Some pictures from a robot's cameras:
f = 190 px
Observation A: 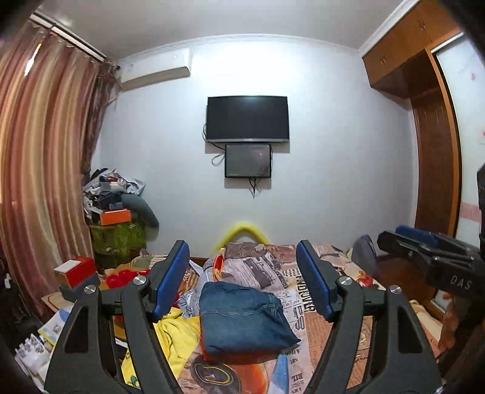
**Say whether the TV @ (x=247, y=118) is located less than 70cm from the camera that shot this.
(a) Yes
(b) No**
b

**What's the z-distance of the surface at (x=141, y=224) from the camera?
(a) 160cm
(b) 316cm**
a

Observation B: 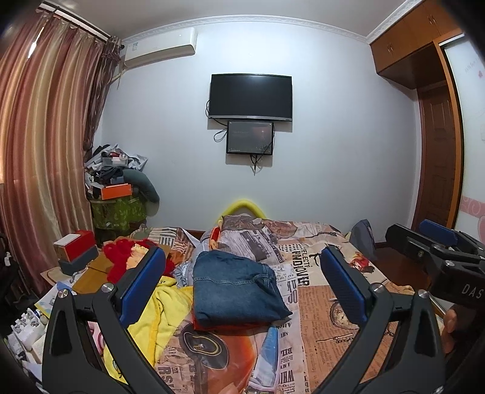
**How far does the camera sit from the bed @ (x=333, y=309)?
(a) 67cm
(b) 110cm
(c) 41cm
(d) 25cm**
c

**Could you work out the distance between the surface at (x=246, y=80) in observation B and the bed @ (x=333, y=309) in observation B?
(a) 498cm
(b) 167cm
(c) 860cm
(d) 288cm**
b

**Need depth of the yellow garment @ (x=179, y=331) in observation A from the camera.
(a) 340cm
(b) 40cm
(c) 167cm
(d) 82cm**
b

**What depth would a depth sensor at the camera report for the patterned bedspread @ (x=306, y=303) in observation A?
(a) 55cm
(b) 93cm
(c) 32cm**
a

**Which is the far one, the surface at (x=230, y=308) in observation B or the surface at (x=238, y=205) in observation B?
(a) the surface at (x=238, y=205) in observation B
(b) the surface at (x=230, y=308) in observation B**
a

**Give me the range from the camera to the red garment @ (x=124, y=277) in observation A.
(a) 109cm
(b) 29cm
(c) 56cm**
c

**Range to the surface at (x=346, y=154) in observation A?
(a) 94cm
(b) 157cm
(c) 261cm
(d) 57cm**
b

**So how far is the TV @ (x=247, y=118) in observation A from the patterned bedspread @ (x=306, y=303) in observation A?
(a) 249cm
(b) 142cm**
b

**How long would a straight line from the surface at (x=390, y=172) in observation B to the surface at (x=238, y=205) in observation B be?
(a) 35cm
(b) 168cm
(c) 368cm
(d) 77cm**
b

